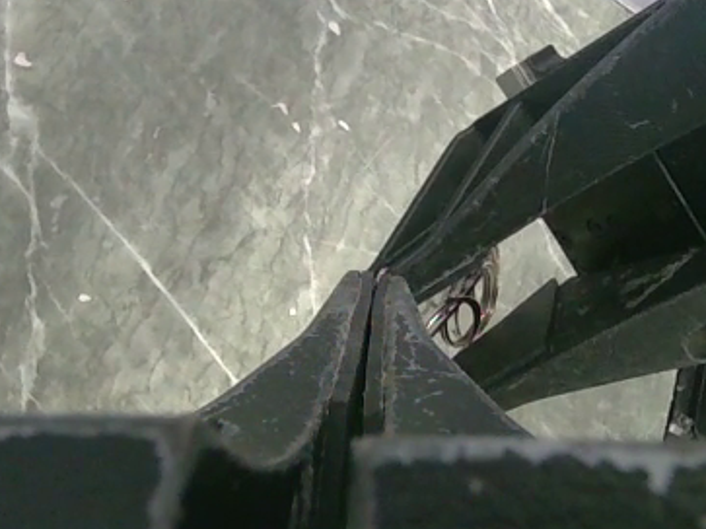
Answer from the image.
the spot at pixel column 10, row 18 observed depth ... 17.0 in
the spot at pixel column 335, row 378 observed depth ... 3.6 in
the spot at pixel column 564, row 403 observed depth ... 18.5 in
the spot at pixel column 652, row 41 observed depth ... 5.1 in
